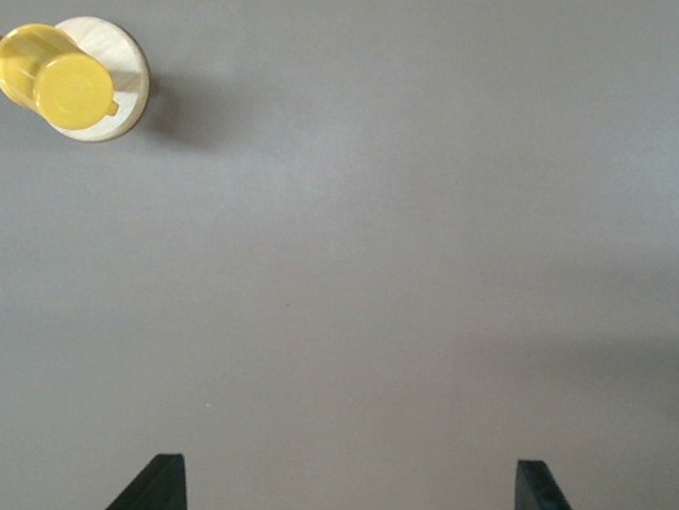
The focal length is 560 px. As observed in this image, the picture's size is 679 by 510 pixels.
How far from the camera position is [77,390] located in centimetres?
69.2

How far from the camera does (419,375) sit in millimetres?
619

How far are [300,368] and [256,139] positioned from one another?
0.259 m

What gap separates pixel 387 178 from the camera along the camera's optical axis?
606mm

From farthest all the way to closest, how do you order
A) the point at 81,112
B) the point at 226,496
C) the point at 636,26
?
the point at 226,496, the point at 636,26, the point at 81,112

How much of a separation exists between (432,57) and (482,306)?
10.59 inches

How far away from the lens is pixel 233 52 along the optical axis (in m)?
0.622

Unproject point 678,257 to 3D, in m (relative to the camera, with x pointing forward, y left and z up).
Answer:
(0.561, -0.356, -0.002)

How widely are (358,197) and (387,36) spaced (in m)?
0.170

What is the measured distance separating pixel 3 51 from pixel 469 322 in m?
0.503

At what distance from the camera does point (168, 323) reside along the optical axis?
664 mm

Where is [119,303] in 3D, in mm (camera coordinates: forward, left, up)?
(672, 255, -57)

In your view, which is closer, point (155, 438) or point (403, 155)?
point (403, 155)

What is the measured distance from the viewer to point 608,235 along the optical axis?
1.874 feet

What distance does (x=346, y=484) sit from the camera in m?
0.646

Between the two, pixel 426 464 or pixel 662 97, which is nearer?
pixel 662 97

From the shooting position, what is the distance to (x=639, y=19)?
0.548 meters

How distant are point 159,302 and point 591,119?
1.689 ft

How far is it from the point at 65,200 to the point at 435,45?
44.9cm

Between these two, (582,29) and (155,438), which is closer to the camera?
(582,29)

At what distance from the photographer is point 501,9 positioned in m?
0.570

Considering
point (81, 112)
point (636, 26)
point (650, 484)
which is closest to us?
point (81, 112)

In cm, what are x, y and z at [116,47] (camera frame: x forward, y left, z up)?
(63.3, 23.9, 22.3)
